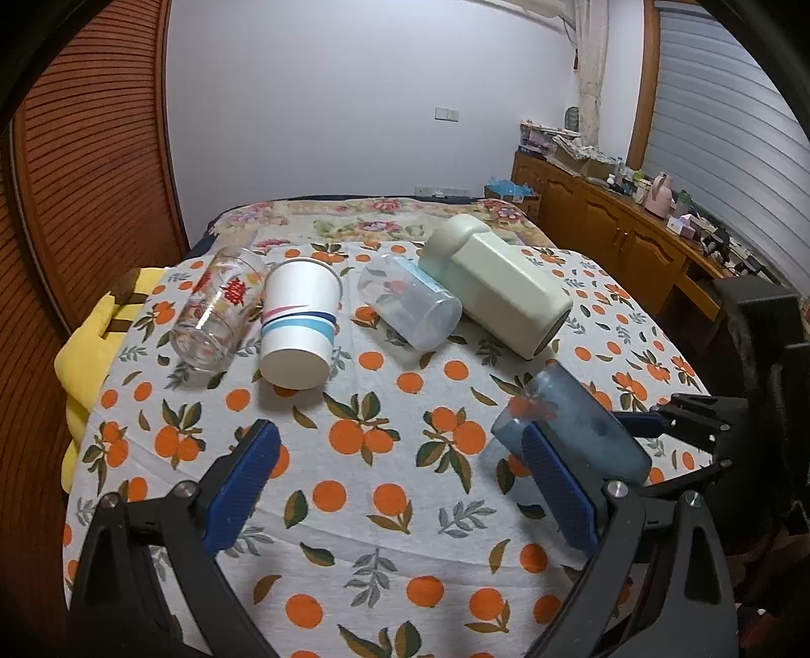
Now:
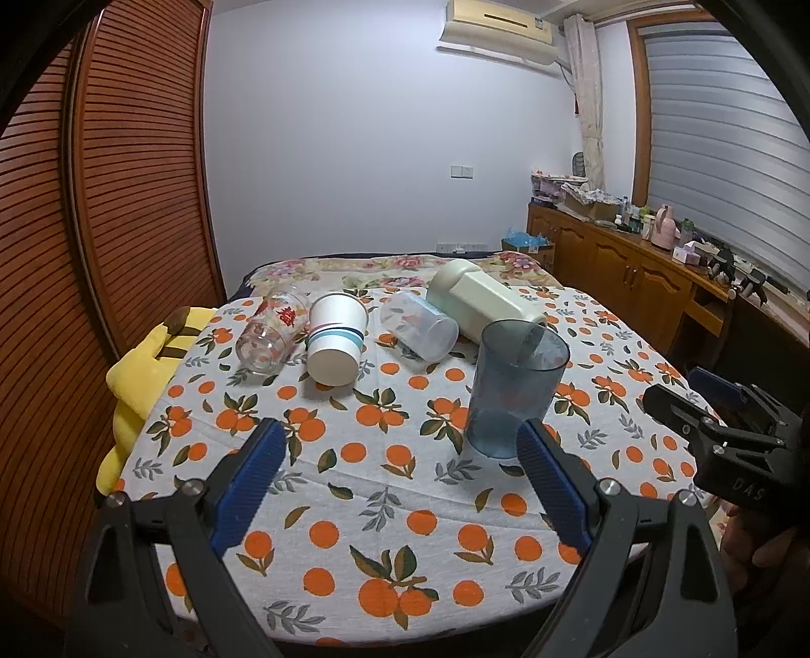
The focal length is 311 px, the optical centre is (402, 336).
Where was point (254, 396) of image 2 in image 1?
[198, 406]
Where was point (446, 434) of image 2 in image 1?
[450, 463]
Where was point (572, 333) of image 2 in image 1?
[586, 312]
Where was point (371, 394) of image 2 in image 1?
[348, 401]
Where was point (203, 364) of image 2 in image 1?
[140, 356]
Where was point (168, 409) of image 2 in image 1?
[102, 426]
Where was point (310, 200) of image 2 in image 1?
[282, 140]
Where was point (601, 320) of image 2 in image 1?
[613, 296]
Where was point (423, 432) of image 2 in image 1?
[420, 461]
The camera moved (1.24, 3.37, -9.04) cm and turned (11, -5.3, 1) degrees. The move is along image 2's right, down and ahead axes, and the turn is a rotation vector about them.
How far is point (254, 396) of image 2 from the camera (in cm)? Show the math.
In image 1: (198, 406)
Lens distortion: too large to triangulate
Depth ≈ 29.0 cm
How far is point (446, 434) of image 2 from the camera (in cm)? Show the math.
In image 1: (450, 463)
Lens distortion: too large to triangulate
Depth ≈ 26.1 cm
